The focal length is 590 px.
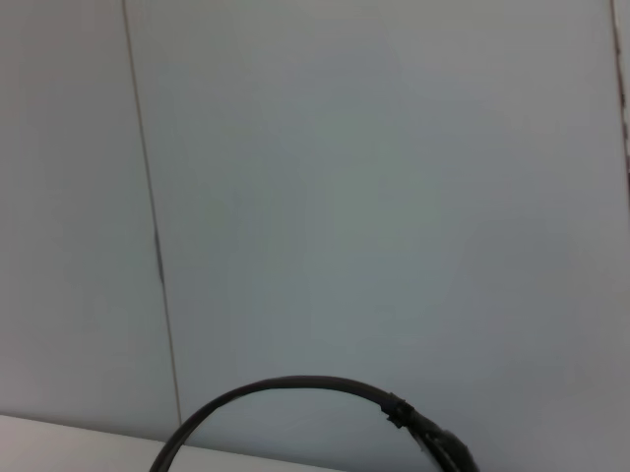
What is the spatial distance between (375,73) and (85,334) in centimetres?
41.1

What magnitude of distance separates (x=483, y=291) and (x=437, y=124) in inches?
4.93

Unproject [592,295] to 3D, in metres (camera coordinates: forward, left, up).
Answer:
(0.398, -0.179, -0.038)

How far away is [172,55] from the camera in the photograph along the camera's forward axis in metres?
0.534

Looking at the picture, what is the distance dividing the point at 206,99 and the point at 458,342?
0.966 ft

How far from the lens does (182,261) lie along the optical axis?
559 millimetres

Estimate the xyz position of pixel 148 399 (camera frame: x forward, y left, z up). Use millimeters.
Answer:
(599, 173, -162)

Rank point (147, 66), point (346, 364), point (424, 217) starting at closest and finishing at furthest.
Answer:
point (424, 217) < point (346, 364) < point (147, 66)

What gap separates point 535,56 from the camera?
1.295 ft

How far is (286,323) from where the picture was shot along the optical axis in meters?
0.512

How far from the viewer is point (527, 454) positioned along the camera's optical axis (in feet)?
1.415

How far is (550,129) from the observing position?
0.396 m

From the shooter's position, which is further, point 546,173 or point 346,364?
point 346,364

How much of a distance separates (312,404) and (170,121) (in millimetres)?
282

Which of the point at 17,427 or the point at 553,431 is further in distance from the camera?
the point at 17,427

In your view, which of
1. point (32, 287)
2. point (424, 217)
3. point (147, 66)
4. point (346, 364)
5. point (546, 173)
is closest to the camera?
point (546, 173)

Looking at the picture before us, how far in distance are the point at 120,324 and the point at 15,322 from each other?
16.7 centimetres

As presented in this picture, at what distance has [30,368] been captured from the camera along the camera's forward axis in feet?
2.242

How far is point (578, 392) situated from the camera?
16.12 inches

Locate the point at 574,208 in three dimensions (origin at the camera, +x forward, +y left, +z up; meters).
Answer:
(0.396, -0.167, 0.019)

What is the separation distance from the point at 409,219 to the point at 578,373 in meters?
0.156

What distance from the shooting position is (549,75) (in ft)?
1.286

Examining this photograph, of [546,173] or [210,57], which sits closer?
[546,173]
